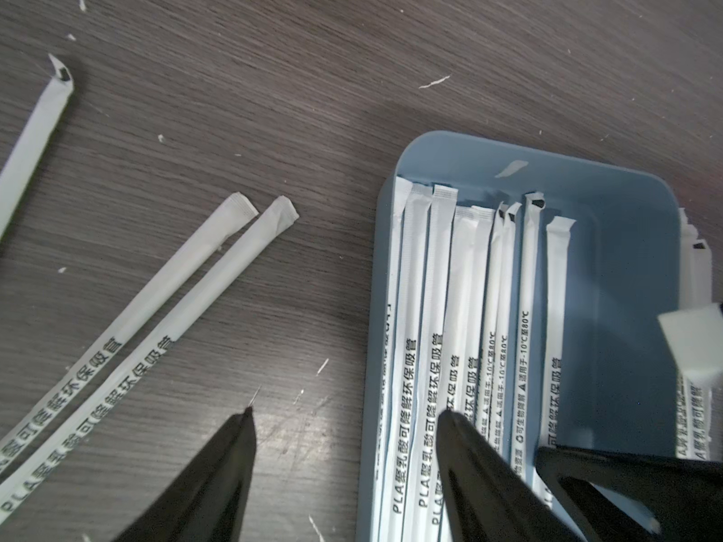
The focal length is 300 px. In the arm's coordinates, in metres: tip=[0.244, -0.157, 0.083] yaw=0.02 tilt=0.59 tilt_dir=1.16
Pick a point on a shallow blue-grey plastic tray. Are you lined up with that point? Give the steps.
Shallow blue-grey plastic tray: pixel (617, 413)
Going straight down, the gripper lands at: (301, 369)
Gap right in the picture ~ 0.200 m
Gap up in the picture ~ -0.035 m
Picture right, in the arm's axes = (cos(yaw), sin(yaw)) = (cos(0.02), sin(0.02)) = (1.000, 0.020)
Picture up, in the arm's axes = (-sin(yaw), cos(yaw)) = (-0.020, 1.000)
Move = gap right * picture right + gap up * picture up = 0.200 * (1.000, 0.020) + (-0.035) * (-0.020, 1.000) = (0.201, -0.031) m
New position = tip + move = (0.244, -0.157) + (0.201, -0.031) = (0.445, -0.188) m
Length of the move = sqrt(0.201**2 + (-0.031)**2) = 0.203 m
Lined up (within 0.02 m)? 0.203 >= 0.02, so no
